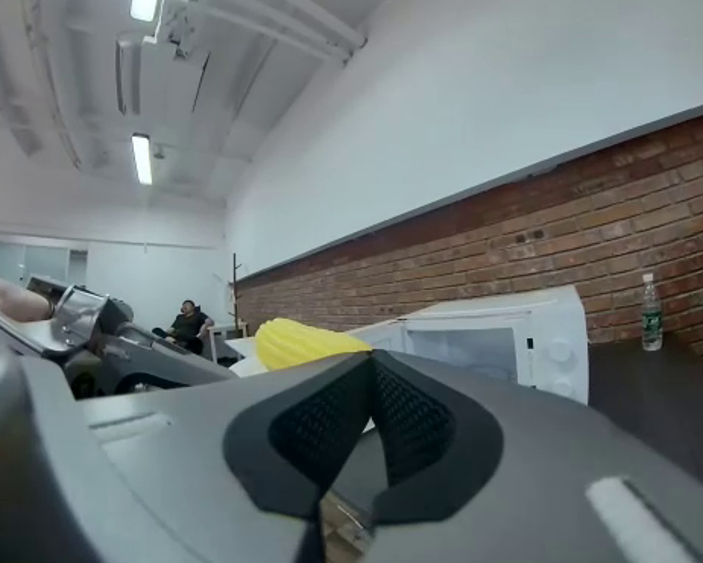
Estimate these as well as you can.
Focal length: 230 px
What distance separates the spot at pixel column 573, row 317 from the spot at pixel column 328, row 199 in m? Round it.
1.43

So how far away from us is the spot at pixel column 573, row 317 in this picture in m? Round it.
0.29

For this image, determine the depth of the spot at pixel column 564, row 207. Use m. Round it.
0.59

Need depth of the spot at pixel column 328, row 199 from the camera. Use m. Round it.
1.47

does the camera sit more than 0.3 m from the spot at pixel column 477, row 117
Yes.

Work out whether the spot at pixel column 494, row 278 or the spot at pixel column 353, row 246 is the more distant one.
spot at pixel column 353, row 246

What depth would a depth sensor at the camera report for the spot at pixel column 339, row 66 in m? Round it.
1.29

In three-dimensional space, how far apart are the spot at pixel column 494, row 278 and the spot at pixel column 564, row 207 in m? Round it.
0.39

